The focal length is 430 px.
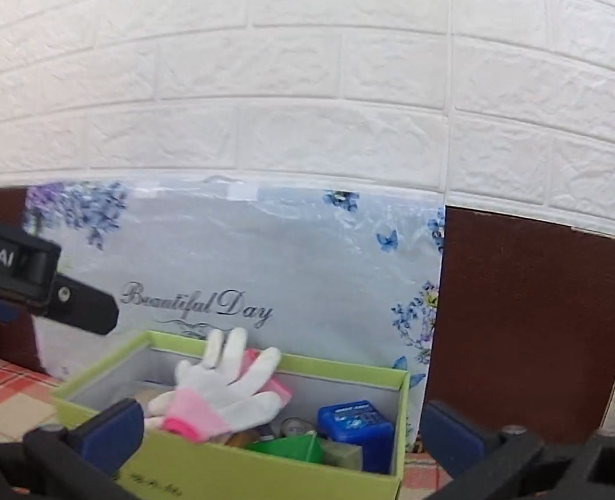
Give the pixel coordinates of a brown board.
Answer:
(529, 328)

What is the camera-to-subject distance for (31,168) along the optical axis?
482mm

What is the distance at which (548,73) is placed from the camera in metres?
0.348

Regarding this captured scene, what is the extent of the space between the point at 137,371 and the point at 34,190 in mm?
268

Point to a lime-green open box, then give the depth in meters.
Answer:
(244, 474), 0.256 meters

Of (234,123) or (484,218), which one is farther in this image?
(234,123)

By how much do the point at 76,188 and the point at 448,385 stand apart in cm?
45.5

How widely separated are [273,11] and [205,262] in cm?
26.6

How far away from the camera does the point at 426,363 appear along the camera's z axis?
388 mm

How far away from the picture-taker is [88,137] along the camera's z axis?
456mm

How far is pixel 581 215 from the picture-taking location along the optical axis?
14.19 inches

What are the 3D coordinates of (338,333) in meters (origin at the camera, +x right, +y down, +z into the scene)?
(0.030, 0.077, 0.401)

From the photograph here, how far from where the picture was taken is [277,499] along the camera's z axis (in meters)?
0.254

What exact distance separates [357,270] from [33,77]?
48.5 centimetres

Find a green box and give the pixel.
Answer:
(287, 447)

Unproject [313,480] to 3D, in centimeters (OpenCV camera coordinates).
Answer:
(0.5, 14.3, 24.4)

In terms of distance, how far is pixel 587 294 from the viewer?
34.8cm

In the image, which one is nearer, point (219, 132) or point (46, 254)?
point (46, 254)

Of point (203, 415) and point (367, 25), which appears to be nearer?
point (203, 415)

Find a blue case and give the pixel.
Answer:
[354,424]

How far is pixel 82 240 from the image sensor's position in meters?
0.447
